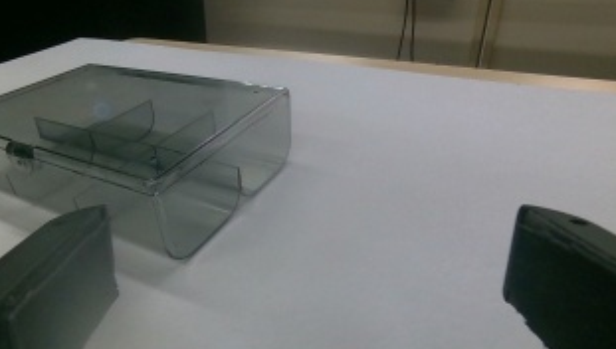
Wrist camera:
Need depth of point x=88, y=117 from the camera.
13.2 inches
Which is closer: point x=359, y=141, point x=268, y=282?
Point x=268, y=282
Please tell me the depth of point x=325, y=147 as seen from the camera.
12.0 inches
What's the depth of point x=549, y=58 in this frame?
56.6 inches
In this image, which is closer: point x=452, y=165 or point x=399, y=250?
Point x=399, y=250
